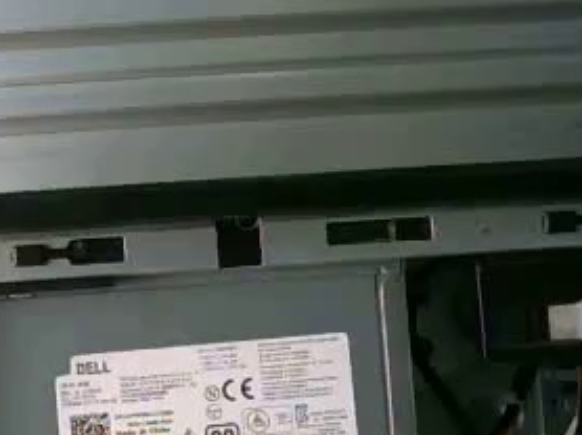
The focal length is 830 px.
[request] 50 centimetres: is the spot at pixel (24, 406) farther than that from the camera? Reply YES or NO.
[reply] NO
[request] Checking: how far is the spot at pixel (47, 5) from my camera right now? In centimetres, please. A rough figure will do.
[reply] Around 39 centimetres
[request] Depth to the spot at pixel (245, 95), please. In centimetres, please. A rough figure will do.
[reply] Around 39 centimetres
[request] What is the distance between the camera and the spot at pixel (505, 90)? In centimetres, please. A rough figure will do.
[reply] Around 41 centimetres
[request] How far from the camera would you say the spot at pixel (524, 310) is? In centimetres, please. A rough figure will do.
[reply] Around 23 centimetres
